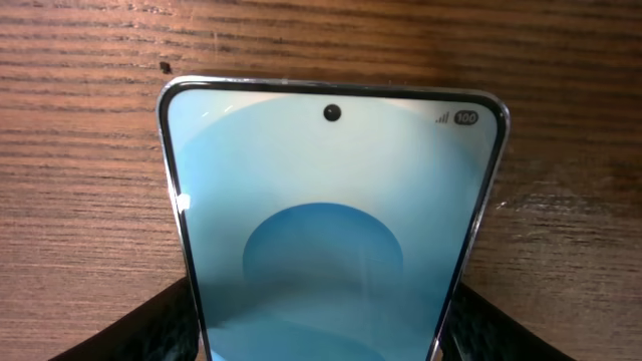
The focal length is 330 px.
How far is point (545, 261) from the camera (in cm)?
9.3
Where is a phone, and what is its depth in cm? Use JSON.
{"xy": [331, 174], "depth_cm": 6.9}
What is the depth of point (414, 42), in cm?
6.6
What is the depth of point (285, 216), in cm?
7.4
